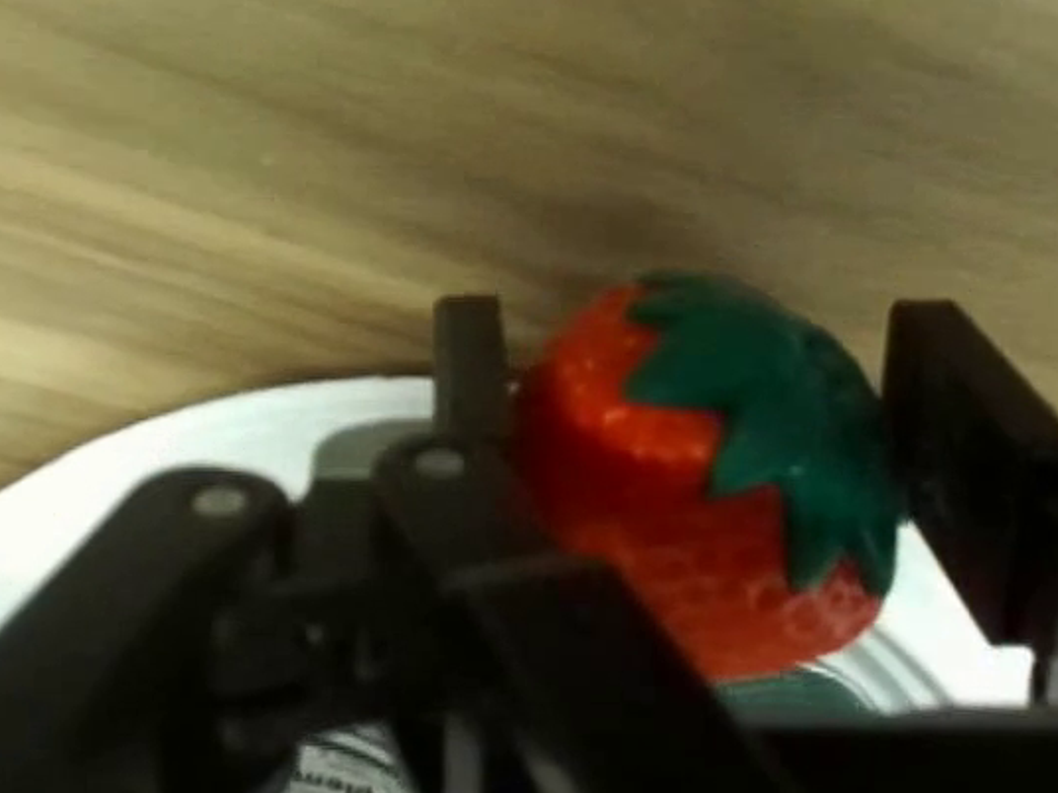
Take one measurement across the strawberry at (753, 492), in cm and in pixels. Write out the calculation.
Physical span ≈ 4.4 cm
Edge pixels: (569, 322), (879, 609)
Span in pixels = √((879 - 569)² + (609 - 322)²) = 422 px
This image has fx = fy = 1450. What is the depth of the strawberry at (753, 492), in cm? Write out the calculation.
Distance = focal length · physical span / span in pixels = 1450 · 4.4 / 422 = 15.1 cm
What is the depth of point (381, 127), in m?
0.210
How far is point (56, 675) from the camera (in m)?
0.097
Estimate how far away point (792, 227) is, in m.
0.213
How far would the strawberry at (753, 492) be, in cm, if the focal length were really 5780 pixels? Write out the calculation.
Distance = focal length · physical span / span in pixels = 5780 · 4.4 / 422 = 60.3 cm
